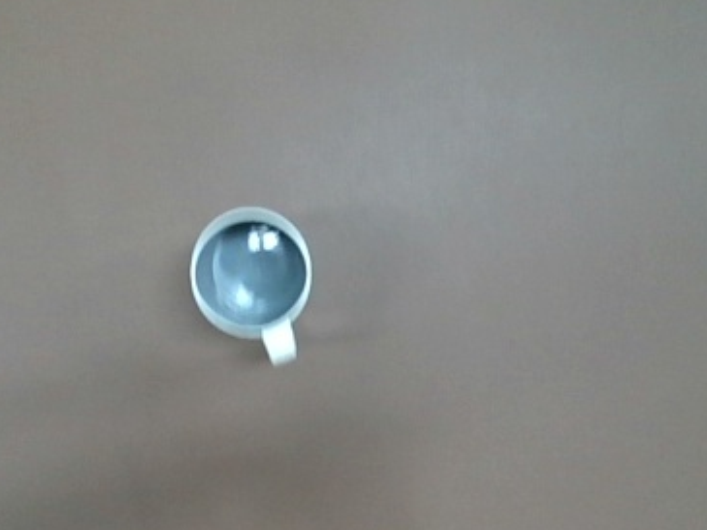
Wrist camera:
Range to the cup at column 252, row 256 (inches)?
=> 23
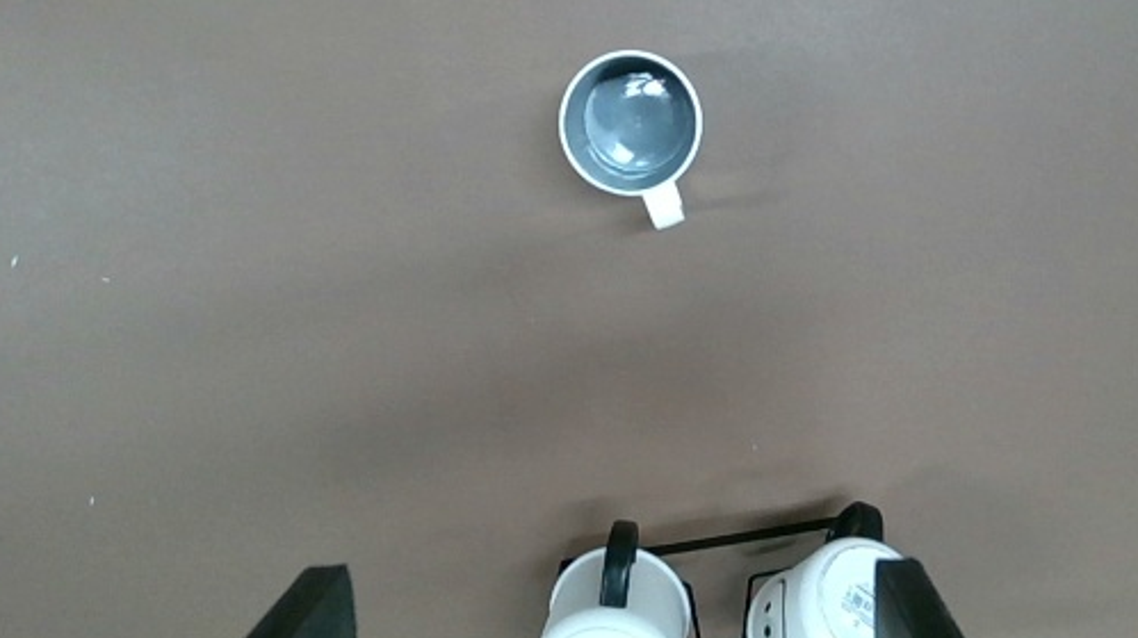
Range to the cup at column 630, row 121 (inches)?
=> 23
